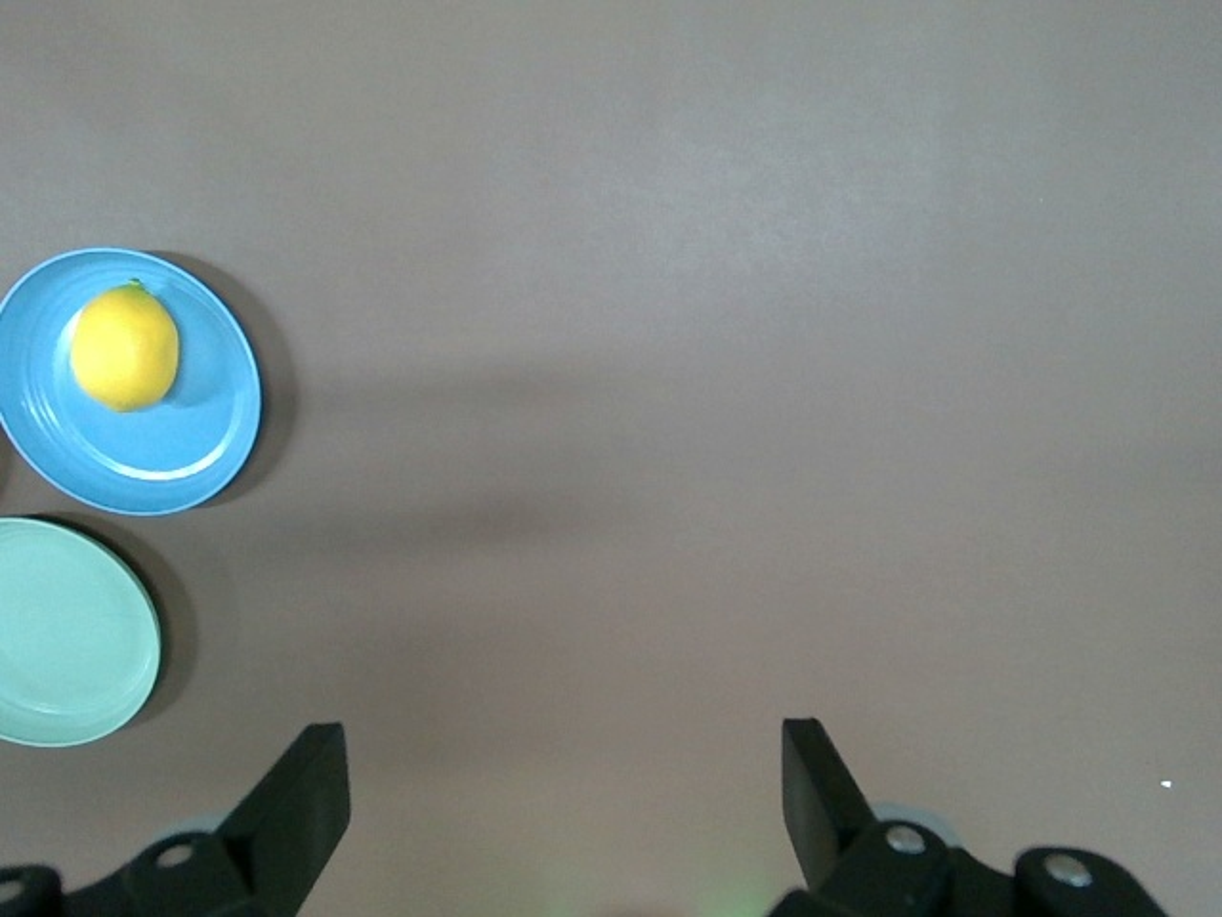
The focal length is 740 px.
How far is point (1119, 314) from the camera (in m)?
0.550
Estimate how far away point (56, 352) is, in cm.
55.0
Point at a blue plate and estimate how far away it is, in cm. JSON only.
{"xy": [155, 459], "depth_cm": 56.7}
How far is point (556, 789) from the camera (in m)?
0.640
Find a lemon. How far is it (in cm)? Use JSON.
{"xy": [125, 339], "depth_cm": 49.3}
